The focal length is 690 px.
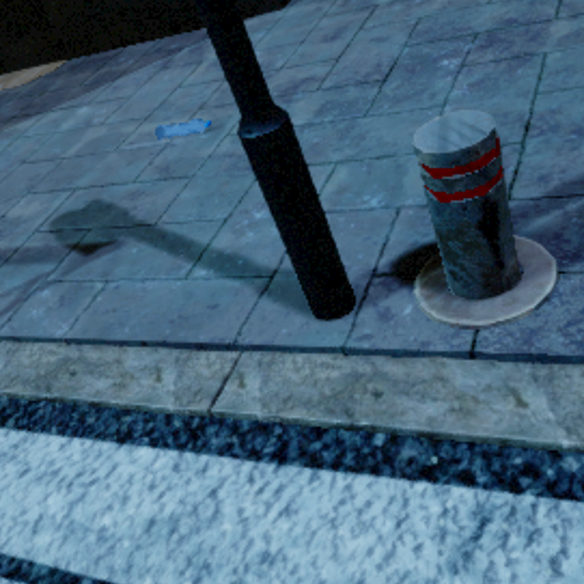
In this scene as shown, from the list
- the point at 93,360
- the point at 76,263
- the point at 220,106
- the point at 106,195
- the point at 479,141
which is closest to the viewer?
the point at 479,141

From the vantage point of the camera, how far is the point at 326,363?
7.37 ft

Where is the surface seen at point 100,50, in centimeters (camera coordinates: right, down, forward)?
(-177, -222, 636)

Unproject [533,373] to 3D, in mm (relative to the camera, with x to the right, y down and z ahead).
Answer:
(679, 231, 1938)

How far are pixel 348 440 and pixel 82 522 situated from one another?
0.84 metres

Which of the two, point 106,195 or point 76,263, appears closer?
point 76,263

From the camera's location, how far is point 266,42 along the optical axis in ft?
16.3

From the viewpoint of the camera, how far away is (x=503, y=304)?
2.11m

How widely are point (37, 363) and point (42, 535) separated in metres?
0.87

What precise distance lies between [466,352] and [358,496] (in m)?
0.53

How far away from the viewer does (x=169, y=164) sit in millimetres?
3844

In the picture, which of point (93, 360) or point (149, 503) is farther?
point (93, 360)

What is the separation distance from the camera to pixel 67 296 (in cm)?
309

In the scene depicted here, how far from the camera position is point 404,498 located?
1.82m

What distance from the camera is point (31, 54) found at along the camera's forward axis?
6674 mm

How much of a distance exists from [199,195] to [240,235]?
1.81 ft

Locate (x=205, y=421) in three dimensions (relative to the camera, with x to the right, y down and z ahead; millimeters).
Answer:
(-286, 428, 2283)

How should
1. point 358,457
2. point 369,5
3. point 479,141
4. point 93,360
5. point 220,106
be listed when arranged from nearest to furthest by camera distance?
point 479,141
point 358,457
point 93,360
point 220,106
point 369,5

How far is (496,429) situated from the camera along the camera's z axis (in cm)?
183

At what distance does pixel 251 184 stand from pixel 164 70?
239cm

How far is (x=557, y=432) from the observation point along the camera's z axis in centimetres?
177

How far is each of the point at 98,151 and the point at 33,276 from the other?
51.8 inches

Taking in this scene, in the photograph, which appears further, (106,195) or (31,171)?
(31,171)
